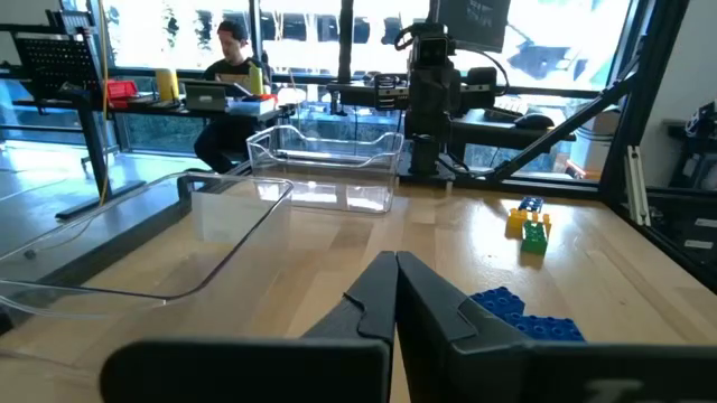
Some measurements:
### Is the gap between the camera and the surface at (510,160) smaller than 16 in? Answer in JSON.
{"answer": false}

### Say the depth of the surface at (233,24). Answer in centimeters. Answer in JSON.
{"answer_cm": 248.6}

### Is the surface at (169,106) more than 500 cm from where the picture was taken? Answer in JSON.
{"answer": false}

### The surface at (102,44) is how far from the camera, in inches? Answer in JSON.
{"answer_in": 77.8}

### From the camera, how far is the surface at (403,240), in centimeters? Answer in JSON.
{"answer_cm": 53.4}

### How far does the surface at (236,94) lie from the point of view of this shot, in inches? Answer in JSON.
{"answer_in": 81.5}

